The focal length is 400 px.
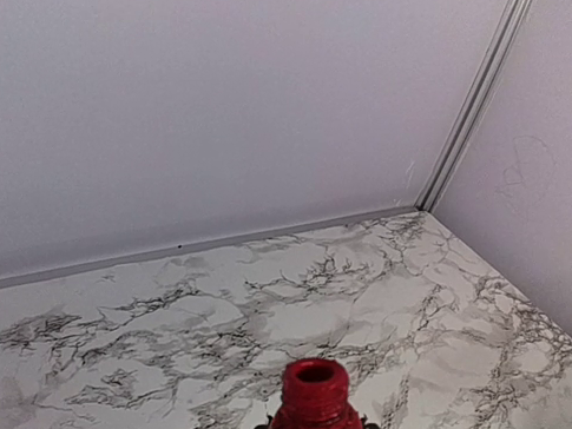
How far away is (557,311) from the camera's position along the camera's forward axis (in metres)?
0.620

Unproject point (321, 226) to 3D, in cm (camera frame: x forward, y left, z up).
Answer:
(63.3, -5.6, -2.0)

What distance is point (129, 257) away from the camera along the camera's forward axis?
465mm

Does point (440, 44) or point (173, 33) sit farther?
point (440, 44)

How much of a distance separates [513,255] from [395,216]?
254 millimetres

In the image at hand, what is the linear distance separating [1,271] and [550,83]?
893 mm

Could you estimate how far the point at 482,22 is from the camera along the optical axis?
23.82 inches

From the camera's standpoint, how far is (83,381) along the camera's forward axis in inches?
12.36

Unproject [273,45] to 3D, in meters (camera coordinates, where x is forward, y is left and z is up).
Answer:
(0.439, 0.017, 0.198)

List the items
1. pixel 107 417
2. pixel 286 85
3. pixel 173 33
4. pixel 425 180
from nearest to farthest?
pixel 107 417, pixel 173 33, pixel 286 85, pixel 425 180

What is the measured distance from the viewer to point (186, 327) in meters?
0.403

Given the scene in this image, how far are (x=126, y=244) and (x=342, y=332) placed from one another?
291mm

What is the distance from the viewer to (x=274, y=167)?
552 mm

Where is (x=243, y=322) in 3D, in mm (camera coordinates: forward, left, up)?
(431, 48, -119)

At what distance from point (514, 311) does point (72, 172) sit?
0.670 m

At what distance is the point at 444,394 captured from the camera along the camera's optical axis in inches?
15.83

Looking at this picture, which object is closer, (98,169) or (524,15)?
(98,169)

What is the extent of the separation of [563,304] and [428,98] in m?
0.463

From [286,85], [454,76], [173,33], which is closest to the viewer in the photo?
[173,33]

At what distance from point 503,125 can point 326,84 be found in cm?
40.1

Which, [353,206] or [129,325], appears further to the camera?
[353,206]

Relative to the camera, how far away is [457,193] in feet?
2.575

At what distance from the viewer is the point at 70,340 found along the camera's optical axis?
1.135 ft
